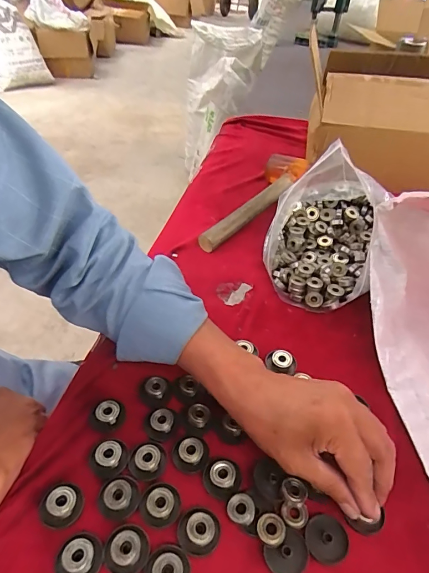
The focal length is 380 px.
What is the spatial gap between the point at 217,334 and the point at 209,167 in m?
0.500

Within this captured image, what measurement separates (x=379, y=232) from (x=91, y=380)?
1.240 ft

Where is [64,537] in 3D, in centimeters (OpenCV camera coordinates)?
(-11.5, 19.1, 29.2)

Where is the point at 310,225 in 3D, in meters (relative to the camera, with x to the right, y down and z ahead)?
(0.143, -0.091, 0.571)

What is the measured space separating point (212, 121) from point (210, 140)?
74 millimetres

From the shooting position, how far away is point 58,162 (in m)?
0.313

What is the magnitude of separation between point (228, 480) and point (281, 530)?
53 mm

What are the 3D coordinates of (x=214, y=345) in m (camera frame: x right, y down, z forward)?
(0.000, 0.052, 0.339)

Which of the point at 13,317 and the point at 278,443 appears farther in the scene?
the point at 13,317

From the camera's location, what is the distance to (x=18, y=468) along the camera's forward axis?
314 millimetres

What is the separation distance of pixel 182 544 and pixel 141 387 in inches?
5.66

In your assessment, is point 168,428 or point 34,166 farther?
point 168,428

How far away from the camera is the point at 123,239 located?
1.235 ft

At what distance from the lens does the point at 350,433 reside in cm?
27.0

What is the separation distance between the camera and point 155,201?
2.103 m

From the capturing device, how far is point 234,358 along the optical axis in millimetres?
333

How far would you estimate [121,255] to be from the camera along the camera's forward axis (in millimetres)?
366

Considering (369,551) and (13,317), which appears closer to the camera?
(369,551)

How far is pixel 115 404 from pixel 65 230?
0.170 meters

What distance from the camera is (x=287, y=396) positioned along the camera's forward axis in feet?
0.965

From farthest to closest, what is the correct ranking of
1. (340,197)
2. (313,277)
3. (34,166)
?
(340,197) → (313,277) → (34,166)

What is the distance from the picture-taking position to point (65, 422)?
358 millimetres

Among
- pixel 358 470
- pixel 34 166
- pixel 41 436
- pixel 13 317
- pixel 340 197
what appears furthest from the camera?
pixel 13 317
